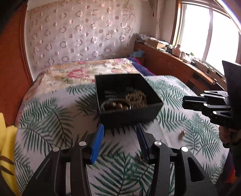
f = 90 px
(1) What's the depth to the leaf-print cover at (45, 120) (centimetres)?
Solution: 17.1 cm
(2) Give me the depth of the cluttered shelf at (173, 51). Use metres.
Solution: 1.306 m
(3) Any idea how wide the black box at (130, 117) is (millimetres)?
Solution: 136 mm
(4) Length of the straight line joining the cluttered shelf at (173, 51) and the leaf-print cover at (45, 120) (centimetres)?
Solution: 189.7 cm
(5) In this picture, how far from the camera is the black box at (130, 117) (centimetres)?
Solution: 16.9 cm
